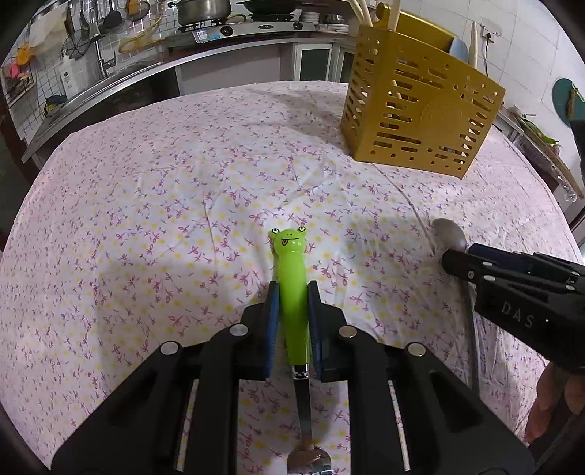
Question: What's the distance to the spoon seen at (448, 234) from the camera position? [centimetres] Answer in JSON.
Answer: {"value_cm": 16}

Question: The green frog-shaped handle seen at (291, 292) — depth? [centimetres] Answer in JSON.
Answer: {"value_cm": 11}

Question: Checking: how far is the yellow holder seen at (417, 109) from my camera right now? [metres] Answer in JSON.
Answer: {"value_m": 0.15}

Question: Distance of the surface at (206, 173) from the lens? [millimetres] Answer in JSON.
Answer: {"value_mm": 177}

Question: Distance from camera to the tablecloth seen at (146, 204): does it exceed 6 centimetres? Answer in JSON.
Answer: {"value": true}

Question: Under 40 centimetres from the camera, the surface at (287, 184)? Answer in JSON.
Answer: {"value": true}

